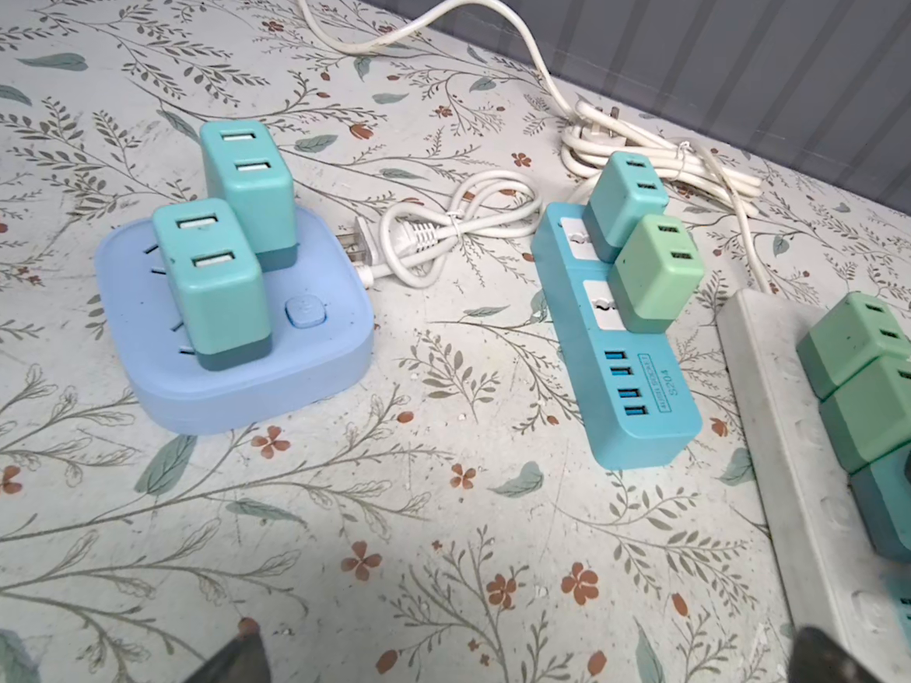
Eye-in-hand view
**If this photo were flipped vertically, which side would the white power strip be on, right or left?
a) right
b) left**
a

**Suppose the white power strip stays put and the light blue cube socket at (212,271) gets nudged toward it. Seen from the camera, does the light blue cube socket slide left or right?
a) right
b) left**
a

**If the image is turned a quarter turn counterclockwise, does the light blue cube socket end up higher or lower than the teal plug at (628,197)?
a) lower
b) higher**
a

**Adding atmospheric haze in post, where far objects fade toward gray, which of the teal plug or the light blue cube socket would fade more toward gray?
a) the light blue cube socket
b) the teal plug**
b

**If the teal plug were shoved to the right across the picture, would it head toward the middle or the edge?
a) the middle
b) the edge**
b

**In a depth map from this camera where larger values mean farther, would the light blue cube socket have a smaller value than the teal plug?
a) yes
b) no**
a

